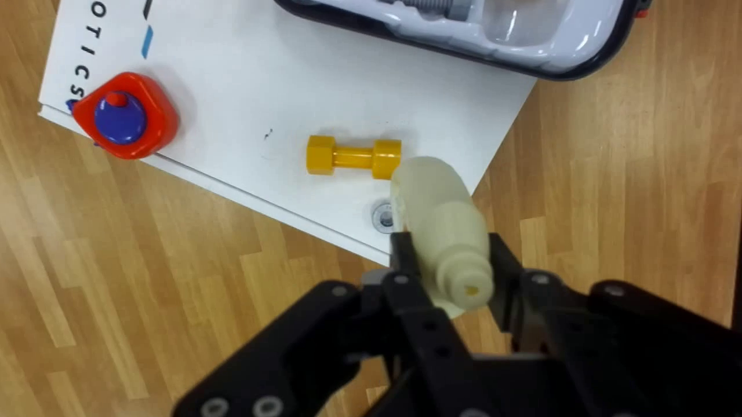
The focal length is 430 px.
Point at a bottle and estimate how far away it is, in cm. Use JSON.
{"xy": [443, 215], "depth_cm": 15.1}
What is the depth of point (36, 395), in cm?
52.6
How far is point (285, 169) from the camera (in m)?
0.325
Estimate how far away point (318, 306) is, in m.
0.112
